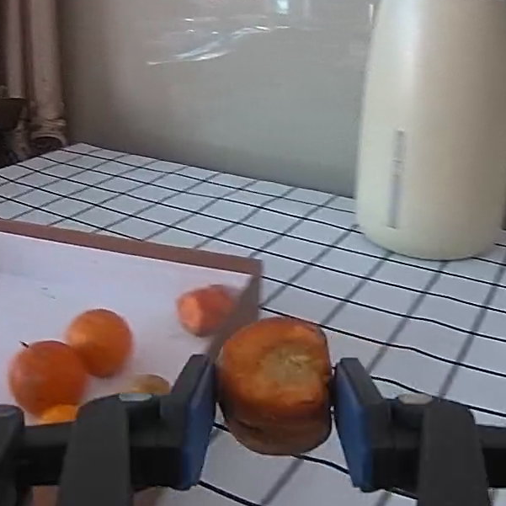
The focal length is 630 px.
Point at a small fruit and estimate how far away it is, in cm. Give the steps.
Position in the image: (101, 337)
Edge pixels: (82, 313), (122, 365)
Size in pixels = √((122 − 82)² + (365 − 313)²) = 66 px
Physical size ≈ 3.7 cm
Distance = focal length × physical size / size in pixels = 630 × 3.7 / 66 = 35.3 cm
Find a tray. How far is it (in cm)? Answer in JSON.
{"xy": [12, 284], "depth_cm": 44.4}
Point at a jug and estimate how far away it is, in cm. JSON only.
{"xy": [442, 71], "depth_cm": 46.0}
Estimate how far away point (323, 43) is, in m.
0.65
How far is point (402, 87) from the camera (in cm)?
47.7
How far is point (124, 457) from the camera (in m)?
0.08
